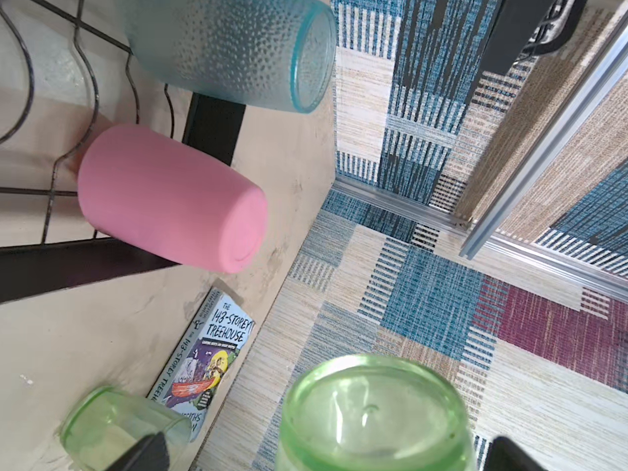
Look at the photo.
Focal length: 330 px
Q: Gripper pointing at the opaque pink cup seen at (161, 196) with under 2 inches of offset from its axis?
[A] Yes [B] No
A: [B]
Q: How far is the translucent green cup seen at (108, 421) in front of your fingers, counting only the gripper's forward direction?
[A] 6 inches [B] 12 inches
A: [A]
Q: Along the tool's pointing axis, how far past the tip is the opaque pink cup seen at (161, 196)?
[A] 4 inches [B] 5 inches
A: [B]
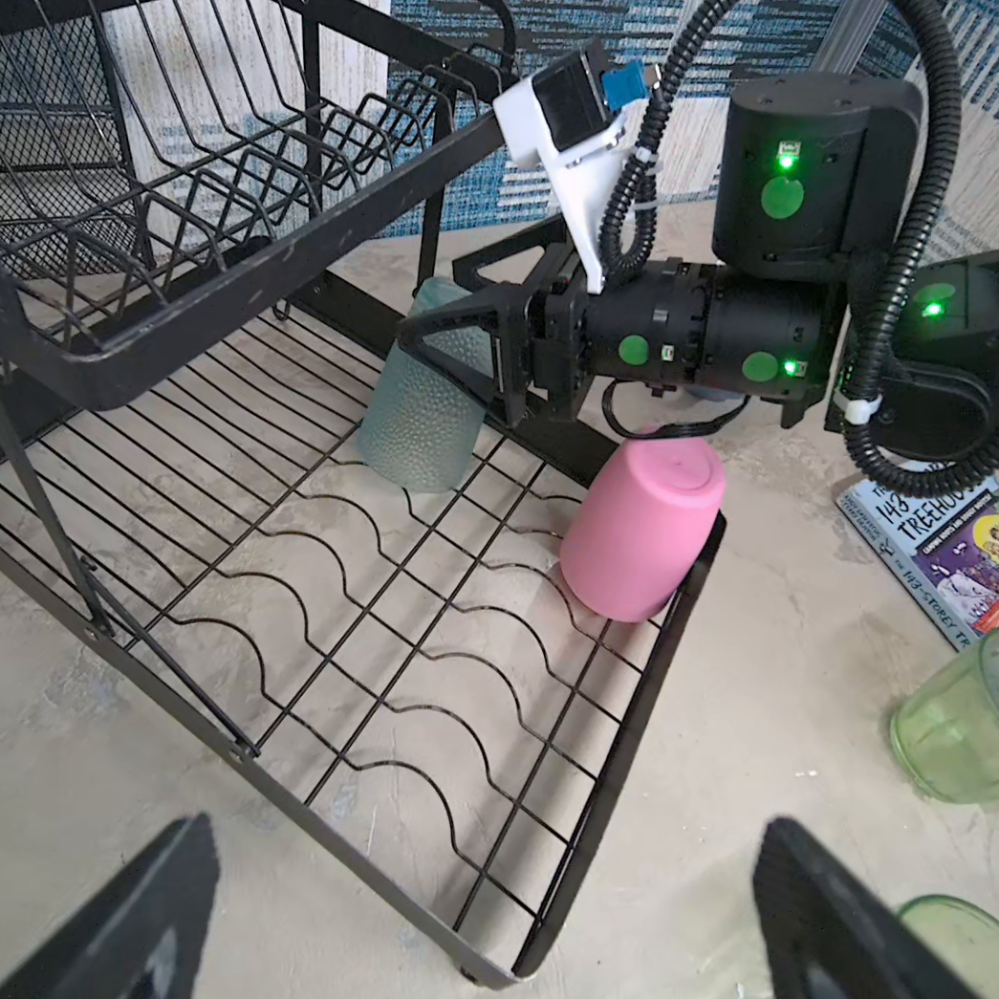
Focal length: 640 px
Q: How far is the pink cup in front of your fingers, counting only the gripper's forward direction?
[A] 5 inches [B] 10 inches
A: [B]
